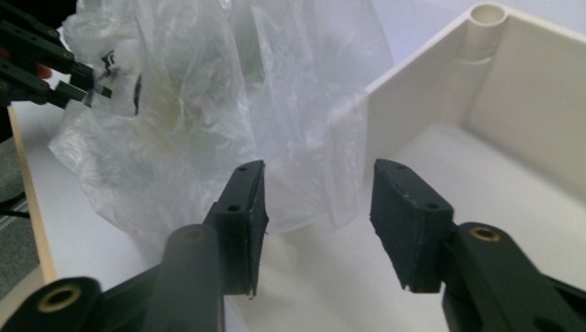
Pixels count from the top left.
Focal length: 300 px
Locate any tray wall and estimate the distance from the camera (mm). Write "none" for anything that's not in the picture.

column 416, row 71, 161 mm

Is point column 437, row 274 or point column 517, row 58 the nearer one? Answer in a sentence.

Of point column 437, row 274 and point column 517, row 58, the camera is closer to point column 437, row 274.

